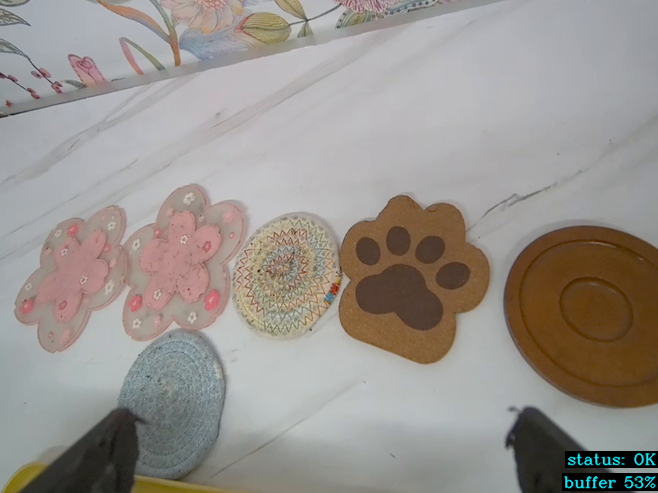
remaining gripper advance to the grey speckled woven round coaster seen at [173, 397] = 0.162 metres
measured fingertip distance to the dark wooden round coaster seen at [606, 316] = 0.241 metres
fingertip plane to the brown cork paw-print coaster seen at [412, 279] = 0.182 metres
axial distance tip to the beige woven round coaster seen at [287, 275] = 0.216 metres
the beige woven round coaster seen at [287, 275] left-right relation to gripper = Left
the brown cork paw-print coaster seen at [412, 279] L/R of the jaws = Right
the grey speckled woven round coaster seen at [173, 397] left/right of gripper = Left
